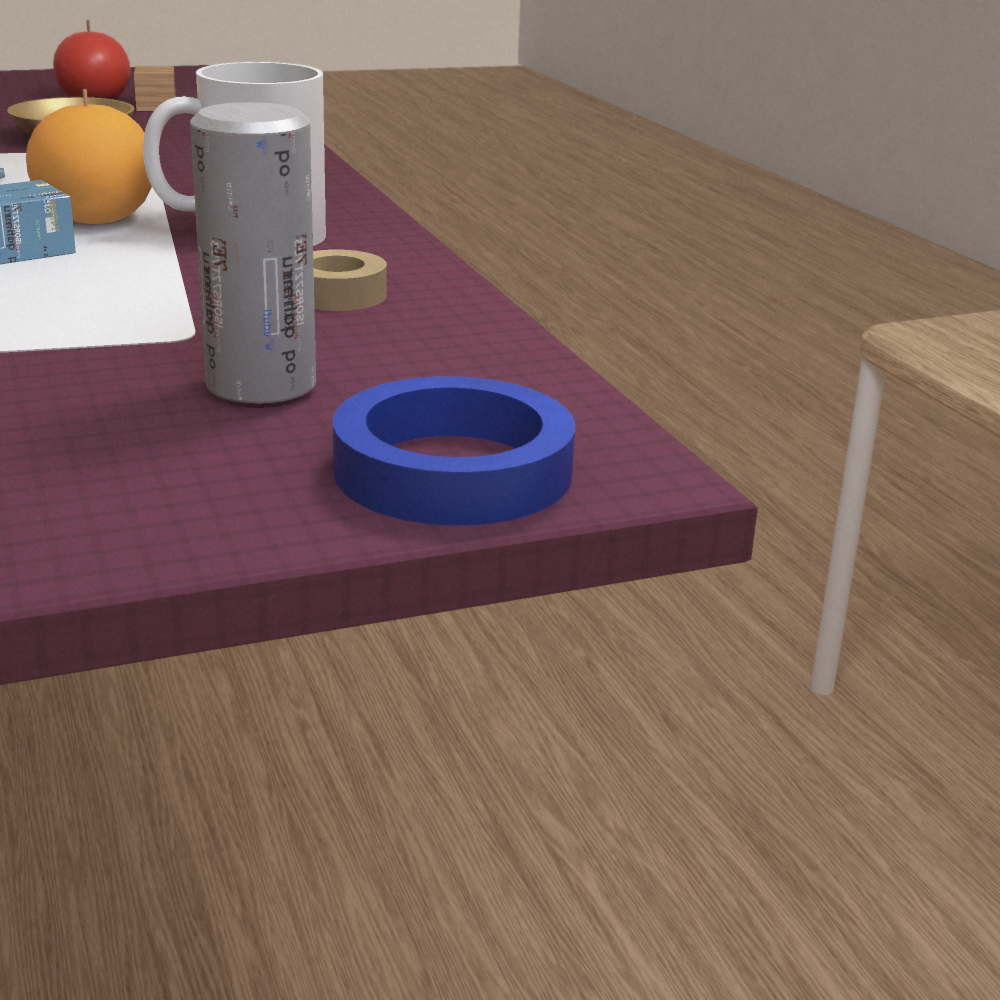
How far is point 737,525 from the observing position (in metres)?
0.60

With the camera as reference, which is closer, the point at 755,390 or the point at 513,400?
the point at 513,400

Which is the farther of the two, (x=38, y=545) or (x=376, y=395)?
(x=376, y=395)

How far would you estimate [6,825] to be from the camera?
1464 millimetres

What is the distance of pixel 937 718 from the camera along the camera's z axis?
1.70 metres

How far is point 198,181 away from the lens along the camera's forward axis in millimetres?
638

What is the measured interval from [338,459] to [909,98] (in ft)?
11.00

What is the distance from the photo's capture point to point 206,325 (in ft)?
2.19

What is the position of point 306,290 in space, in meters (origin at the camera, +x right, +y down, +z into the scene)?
(-0.090, -0.098, 0.665)

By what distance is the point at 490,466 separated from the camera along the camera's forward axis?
1.872 feet

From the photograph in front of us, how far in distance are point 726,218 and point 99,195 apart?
9.817 ft

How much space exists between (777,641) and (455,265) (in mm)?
1074

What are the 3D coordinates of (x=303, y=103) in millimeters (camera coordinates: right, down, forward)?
(-121, -244, 878)

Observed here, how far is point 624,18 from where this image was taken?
492.0 cm

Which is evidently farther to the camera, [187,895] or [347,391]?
[187,895]

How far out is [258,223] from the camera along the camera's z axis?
635mm

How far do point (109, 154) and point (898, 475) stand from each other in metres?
1.68

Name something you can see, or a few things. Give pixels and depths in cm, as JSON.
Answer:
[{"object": "cube", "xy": [153, 86], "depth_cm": 127.3}]
